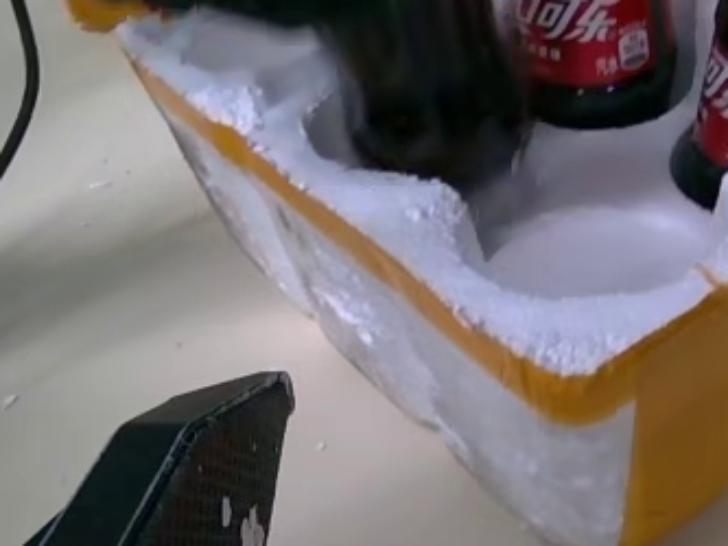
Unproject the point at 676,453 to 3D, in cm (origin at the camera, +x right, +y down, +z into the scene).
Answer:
(7.8, 4.5, 20.4)

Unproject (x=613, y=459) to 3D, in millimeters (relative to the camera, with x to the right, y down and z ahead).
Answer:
(57, 43, 191)

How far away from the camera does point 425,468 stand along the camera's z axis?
0.942 ft

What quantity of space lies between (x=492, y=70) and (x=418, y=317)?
0.090 meters

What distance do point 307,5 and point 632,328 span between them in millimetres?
124

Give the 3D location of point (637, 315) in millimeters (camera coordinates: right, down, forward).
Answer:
(57, 9, 175)

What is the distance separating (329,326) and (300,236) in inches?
1.82

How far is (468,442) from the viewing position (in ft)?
0.792

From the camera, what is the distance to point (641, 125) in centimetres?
27.9

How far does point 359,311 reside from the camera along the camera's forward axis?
0.270 metres

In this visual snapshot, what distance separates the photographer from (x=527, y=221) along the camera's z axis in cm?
27.5

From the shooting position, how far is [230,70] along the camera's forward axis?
11.70 inches

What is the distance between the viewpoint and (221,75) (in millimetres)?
296

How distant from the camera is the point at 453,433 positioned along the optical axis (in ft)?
0.817

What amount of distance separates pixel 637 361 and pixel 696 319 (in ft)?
0.054

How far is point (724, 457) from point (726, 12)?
0.118 m

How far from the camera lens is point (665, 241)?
24.8 centimetres
